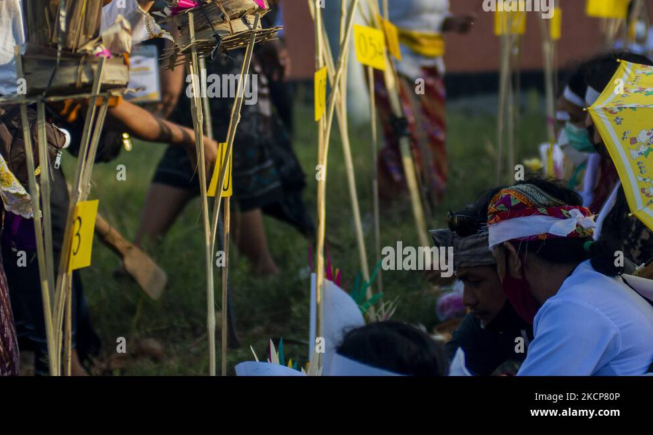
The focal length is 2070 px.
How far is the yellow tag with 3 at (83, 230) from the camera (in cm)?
416.4
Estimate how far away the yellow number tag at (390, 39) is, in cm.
719.1
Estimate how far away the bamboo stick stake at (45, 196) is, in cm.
397.1
